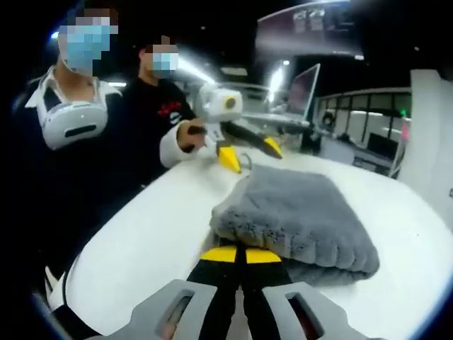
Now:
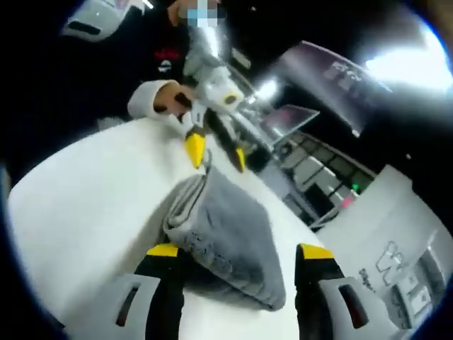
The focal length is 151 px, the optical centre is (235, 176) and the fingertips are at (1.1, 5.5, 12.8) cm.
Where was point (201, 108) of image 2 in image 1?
[214, 126]
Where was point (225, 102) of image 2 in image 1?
[228, 108]
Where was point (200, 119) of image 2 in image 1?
[219, 134]
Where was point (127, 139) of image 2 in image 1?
[170, 184]
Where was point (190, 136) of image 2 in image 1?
[219, 152]
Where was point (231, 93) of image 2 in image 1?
[227, 98]
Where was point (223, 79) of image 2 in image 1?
[211, 92]
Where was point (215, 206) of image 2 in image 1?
[261, 191]
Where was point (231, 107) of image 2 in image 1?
[237, 108]
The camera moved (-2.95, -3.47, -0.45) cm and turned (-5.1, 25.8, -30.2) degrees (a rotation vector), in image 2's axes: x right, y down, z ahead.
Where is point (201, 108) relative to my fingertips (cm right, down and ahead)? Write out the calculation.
Match in image 1: (214, 126)
Lens distortion: too large to triangulate
Estimated depth ≈ 24.2 cm
Right of the camera ≈ -6.1 cm
Down from the camera ≈ -12.0 cm
From the fingertips = (right, down, depth) − fingertips = (-6.1, -12.0, 24.2) − (1.1, 5.5, 12.8) = (-7.2, -17.5, 11.4) cm
Between the fingers? no
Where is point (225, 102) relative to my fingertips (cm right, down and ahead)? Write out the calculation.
Match in image 1: (228, 108)
Lens distortion: too large to triangulate
Estimated depth ≈ 25.0 cm
Right of the camera ≈ -1.9 cm
Down from the camera ≈ -13.5 cm
From the fingertips = (right, down, depth) − fingertips = (-1.9, -13.5, 25.0) − (1.1, 5.5, 12.8) = (-3.0, -19.0, 12.2) cm
Between the fingers? no
